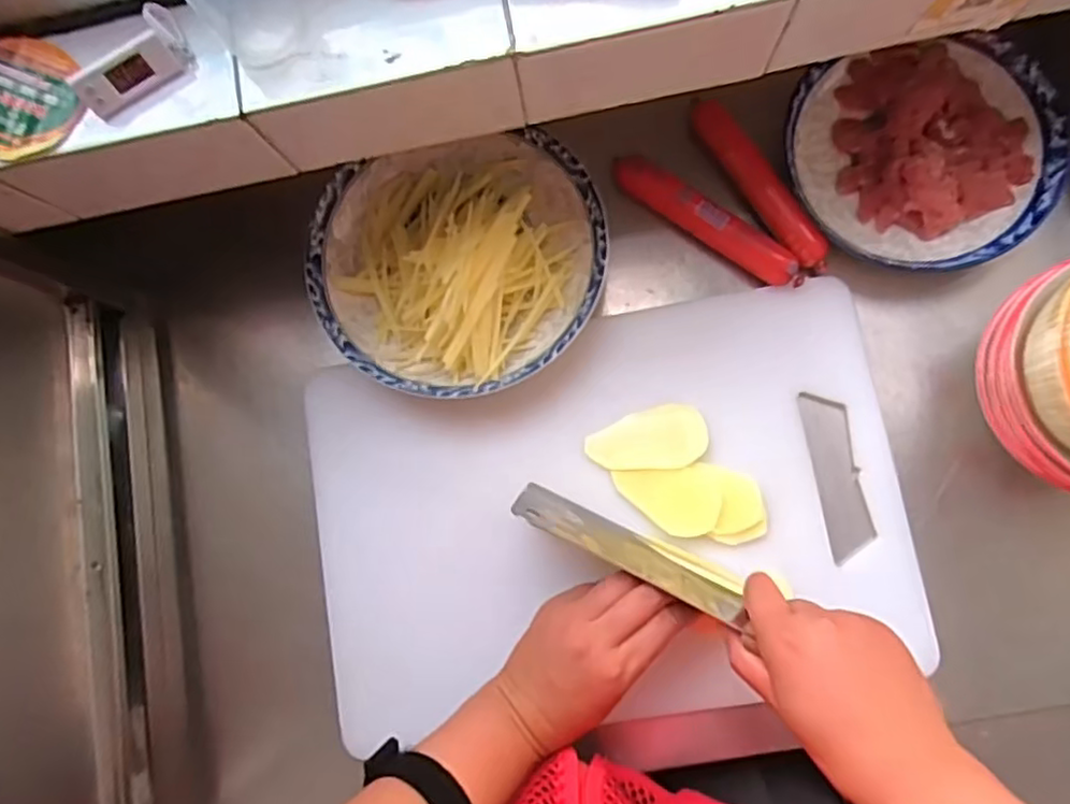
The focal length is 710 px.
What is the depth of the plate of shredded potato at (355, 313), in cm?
52.9
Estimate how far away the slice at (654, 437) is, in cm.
52.8
